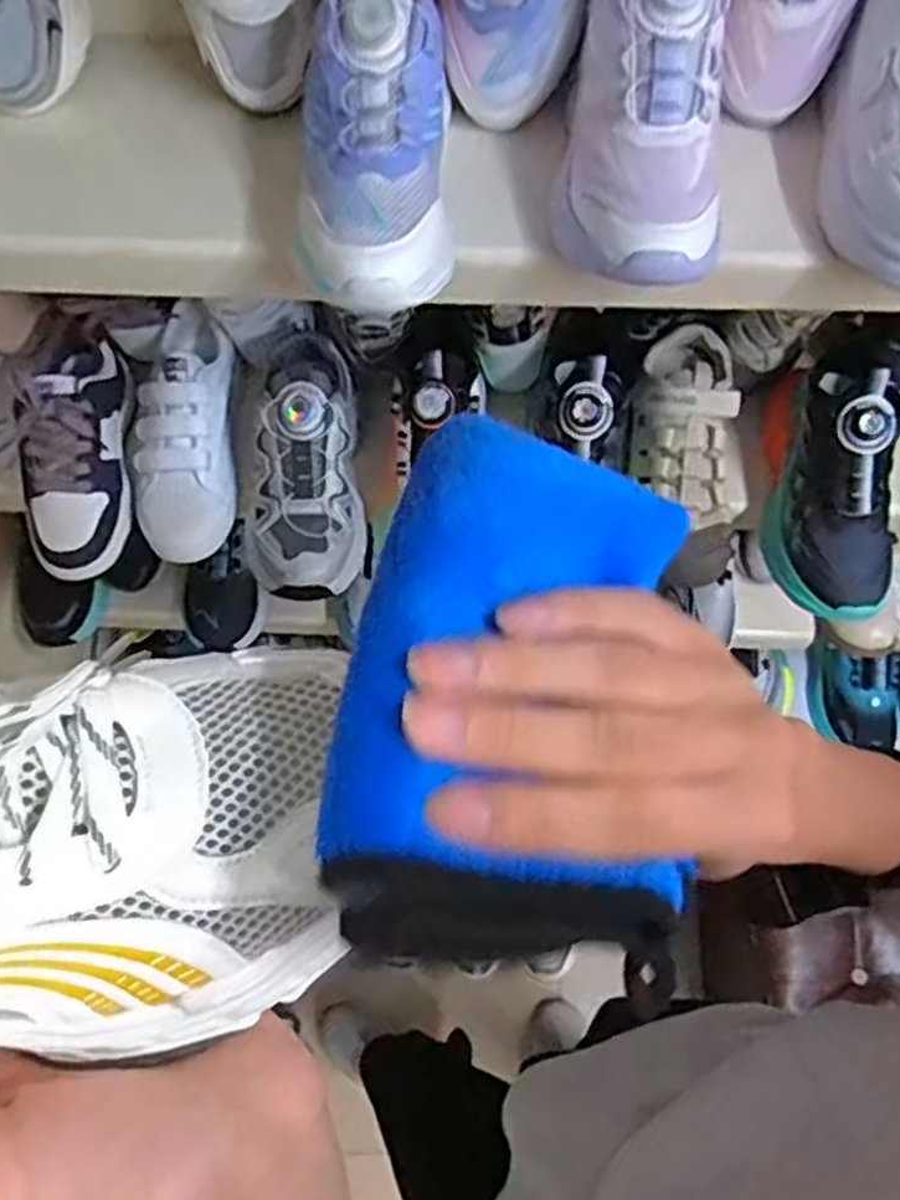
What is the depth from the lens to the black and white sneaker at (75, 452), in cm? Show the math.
Edge pixels: (75, 321), (75, 582)
True span across the line of sight: about 23.0 cm
Apparent span = 582 - 321 = 261 px
Focal length: about 850 px
Depth = focal length * true span / apparent span = 850 * 23.0 / 261 = 74.9 cm
